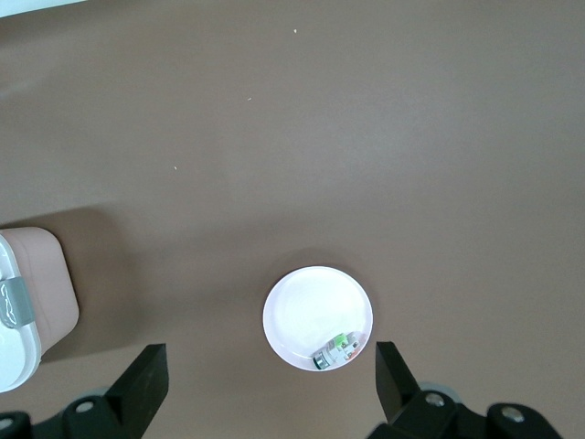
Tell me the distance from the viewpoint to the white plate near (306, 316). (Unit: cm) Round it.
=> 61 cm.
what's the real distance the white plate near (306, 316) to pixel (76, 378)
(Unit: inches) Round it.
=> 17 in.
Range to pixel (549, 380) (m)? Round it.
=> 0.61 m.
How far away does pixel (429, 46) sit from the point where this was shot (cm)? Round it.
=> 56 cm.
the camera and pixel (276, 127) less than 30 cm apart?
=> No.
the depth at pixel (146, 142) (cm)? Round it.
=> 59 cm.
